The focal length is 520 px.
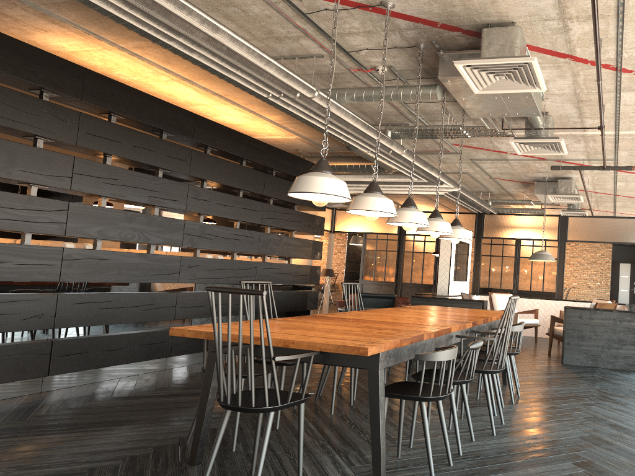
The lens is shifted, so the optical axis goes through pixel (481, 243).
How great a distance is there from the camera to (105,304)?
468cm

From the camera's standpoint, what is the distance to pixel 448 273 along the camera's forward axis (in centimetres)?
919

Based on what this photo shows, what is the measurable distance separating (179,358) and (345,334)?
3.74m

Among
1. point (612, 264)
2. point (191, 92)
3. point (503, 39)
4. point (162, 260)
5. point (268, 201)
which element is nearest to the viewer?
point (503, 39)

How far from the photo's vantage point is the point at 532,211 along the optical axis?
12.7m

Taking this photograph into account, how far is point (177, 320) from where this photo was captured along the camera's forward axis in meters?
5.53

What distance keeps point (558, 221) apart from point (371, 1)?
855cm

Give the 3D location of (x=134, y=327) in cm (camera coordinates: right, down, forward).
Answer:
(-338, 82, 504)

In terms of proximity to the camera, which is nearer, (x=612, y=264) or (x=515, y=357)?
(x=515, y=357)

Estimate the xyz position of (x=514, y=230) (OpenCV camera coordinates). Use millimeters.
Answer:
(777, -303, 12065)

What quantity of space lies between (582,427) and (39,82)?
16.8 ft

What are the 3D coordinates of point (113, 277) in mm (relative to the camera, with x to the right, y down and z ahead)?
(-3381, 320, 4741)

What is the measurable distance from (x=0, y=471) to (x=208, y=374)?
3.52 ft

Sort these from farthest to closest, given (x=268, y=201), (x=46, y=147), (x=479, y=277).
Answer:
(x=479, y=277)
(x=46, y=147)
(x=268, y=201)

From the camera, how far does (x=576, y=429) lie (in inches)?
162

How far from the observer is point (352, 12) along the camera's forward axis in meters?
3.90

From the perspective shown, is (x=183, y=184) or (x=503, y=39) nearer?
(x=503, y=39)

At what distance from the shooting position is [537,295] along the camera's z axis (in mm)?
12849

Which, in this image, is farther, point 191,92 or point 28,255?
point 191,92

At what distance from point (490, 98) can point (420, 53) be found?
30.2 inches

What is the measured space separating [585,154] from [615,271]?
452 inches

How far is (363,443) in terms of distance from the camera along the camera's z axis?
3.46 metres

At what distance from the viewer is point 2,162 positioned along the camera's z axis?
3.85 metres
